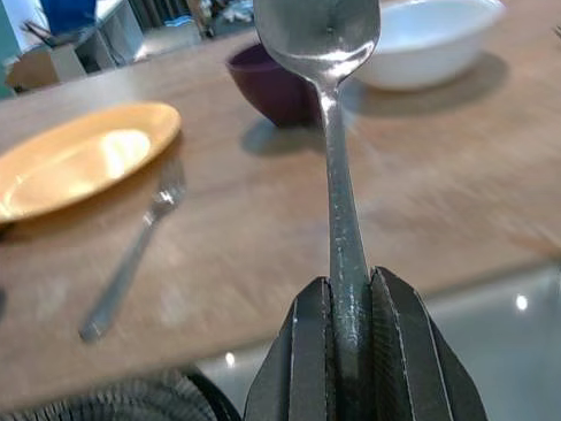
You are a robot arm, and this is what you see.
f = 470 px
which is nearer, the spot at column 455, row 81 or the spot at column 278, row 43 the spot at column 278, row 43
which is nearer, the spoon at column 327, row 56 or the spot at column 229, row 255 the spoon at column 327, row 56
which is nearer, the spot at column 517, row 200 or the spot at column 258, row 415 the spot at column 258, row 415
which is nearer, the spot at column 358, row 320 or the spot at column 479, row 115 the spot at column 358, row 320
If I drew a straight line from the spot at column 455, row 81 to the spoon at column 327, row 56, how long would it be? 280 millimeters
